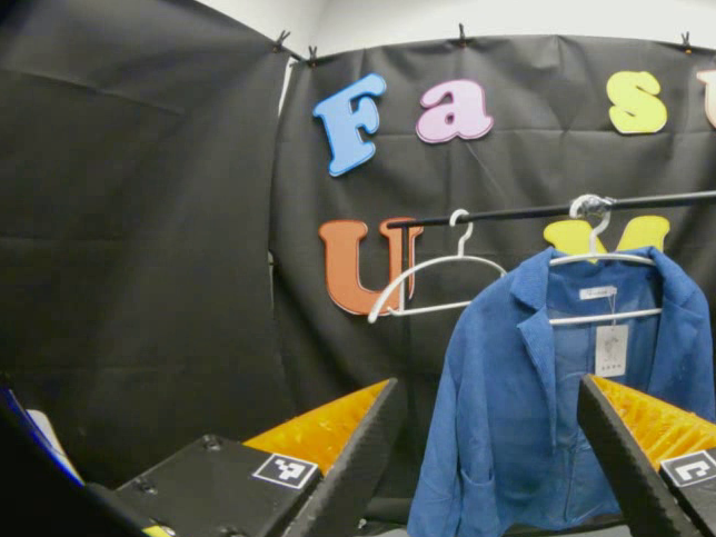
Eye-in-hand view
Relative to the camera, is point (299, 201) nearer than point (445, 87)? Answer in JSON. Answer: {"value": false}
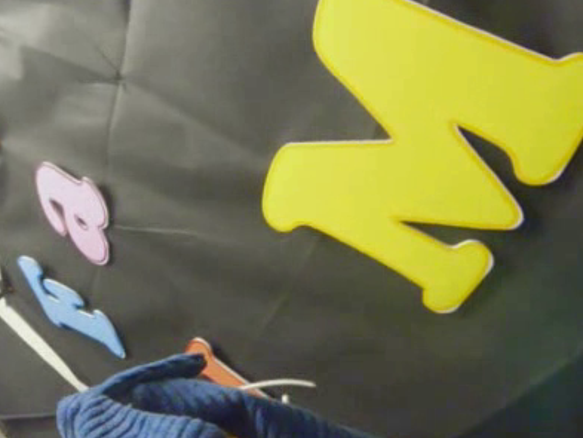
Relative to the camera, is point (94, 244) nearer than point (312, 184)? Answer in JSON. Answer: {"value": false}
